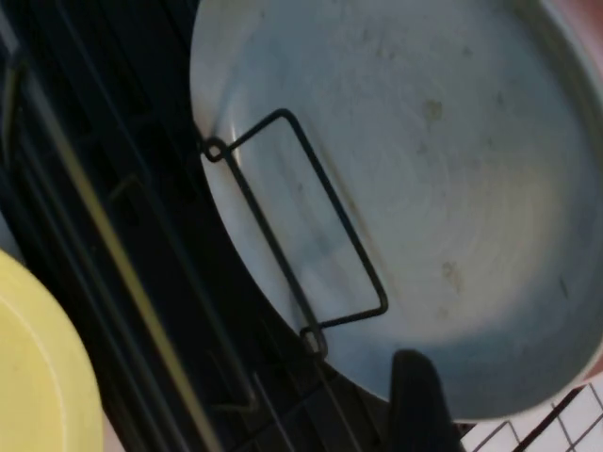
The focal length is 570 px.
I need to know which of the surface at [28, 376] and the surface at [410, 380] is farther from the camera.
Options: the surface at [28, 376] | the surface at [410, 380]
Answer: the surface at [28, 376]
I need to know which of the surface at [241, 421] and the surface at [42, 433] is farther from the camera.
Options: the surface at [241, 421] | the surface at [42, 433]
Answer: the surface at [241, 421]
Tell me the distance from the viewpoint to the surface at [136, 219].
Options: 12 centimeters | 58 centimeters | 6 centimeters | 27 centimeters
Answer: 27 centimeters
How far is the surface at [410, 380] located from the surface at [28, 376]?
Options: 5 centimeters | 2 centimeters | 20 centimeters | 10 centimeters
Answer: 20 centimeters
Tell me if the surface at [230, 191] is nearer to the camera than 50 centimeters.
Options: No | Yes
Answer: Yes
How far is the surface at [179, 137] from me, looking through this camera?
Options: 29 centimeters | 80 centimeters | 49 centimeters
Answer: 29 centimeters
How long would a straight line from the surface at [241, 421] to the surface at [136, 219] be?
Options: 20 centimeters | 37 centimeters | 11 centimeters | 6 centimeters
Answer: 11 centimeters
How far from the surface at [230, 191] is the surface at [42, 433]?
Options: 13 centimeters | 20 centimeters | 9 centimeters | 31 centimeters
Answer: 13 centimeters
